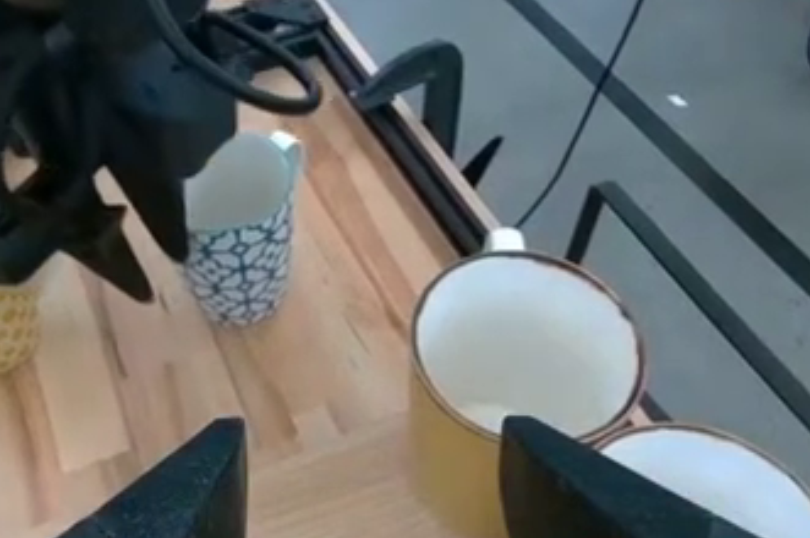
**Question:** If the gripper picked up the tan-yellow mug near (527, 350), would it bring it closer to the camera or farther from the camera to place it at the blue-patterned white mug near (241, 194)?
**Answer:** Farther

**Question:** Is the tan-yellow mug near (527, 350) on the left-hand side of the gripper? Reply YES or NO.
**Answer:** NO

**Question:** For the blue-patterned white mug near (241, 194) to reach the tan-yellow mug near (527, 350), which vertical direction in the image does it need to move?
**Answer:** Down

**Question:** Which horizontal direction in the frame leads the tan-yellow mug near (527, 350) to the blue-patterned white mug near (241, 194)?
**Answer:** Left

